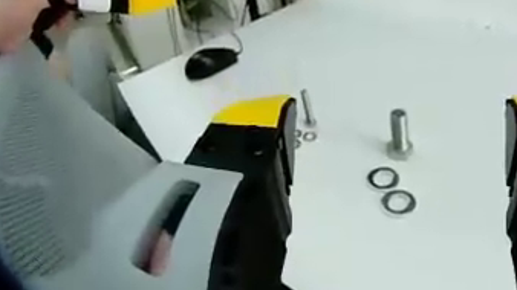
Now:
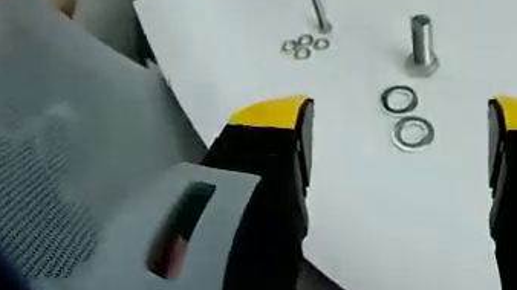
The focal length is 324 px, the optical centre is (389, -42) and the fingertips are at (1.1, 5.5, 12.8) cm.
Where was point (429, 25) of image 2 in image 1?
[405, 117]
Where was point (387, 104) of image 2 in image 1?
[373, 182]
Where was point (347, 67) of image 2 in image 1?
[335, 155]
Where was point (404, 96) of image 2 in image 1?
[387, 175]
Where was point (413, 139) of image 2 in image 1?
[398, 207]
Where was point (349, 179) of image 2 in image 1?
[346, 242]
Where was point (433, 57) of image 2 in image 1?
[409, 143]
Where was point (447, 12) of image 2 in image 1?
[418, 107]
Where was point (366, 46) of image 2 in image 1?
[350, 137]
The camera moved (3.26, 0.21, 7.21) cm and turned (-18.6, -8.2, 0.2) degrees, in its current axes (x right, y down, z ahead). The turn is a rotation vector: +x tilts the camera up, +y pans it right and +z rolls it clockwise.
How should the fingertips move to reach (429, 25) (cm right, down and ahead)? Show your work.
Same point in image 1: (405, 117)
Lens distortion: too large to triangulate
Estimated depth ≈ 27.4 cm
Right of the camera = (x − centre x) × depth / focal length = (429 − 389) × 27.4 / 324 = 3.4 cm
Down from the camera = (y − centre y) × depth / focal length = (25 − (-42)) × 27.4 / 324 = 5.7 cm
Offset = (right, down, depth) − fingertips = (3.4, 5.7, 27.4) − (1.1, 5.5, 12.8) = (2.3, 0.2, 14.6) cm
Between the fingers? no
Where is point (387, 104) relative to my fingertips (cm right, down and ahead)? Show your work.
Same point in image 1: (373, 182)
Lens distortion: too large to triangulate
Estimated depth ≈ 27.2 cm
Right of the camera ≈ -0.2 cm
Down from the camera ≈ 13.2 cm
Offset = (right, down, depth) − fingertips = (-0.2, 13.2, 27.2) − (1.1, 5.5, 12.8) = (-1.3, 7.7, 14.4) cm
Between the fingers? no
